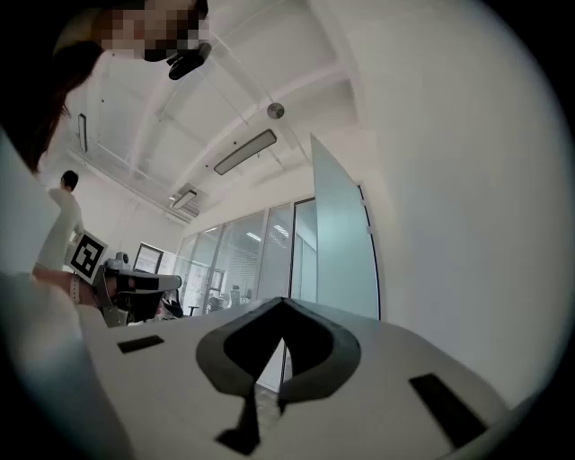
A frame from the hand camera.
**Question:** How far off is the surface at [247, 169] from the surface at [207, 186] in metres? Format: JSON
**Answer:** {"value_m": 1.50}

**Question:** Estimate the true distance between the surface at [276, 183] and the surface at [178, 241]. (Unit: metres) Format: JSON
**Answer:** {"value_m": 4.02}

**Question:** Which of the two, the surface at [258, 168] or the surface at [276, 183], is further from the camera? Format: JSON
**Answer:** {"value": "surface at [258, 168]"}

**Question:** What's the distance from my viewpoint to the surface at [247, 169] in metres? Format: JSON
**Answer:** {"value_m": 3.11}

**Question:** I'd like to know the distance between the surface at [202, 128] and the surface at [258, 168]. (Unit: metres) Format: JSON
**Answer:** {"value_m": 1.47}

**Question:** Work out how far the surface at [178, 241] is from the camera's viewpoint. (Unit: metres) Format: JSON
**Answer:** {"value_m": 3.90}

